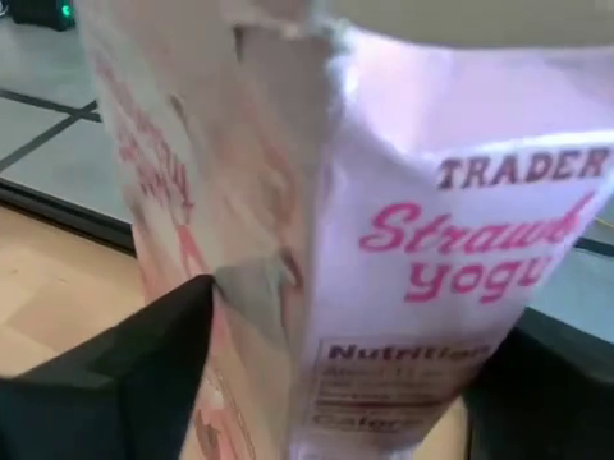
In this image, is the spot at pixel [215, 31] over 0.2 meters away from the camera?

No.

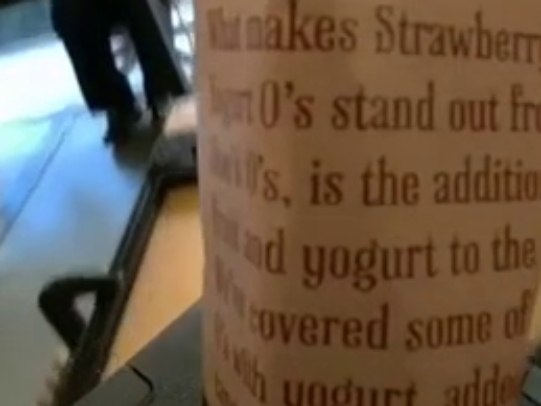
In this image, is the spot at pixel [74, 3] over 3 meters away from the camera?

No.

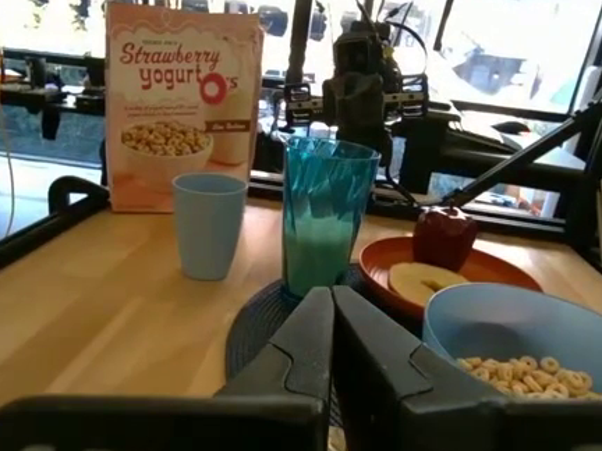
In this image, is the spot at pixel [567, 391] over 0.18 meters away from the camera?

Yes.

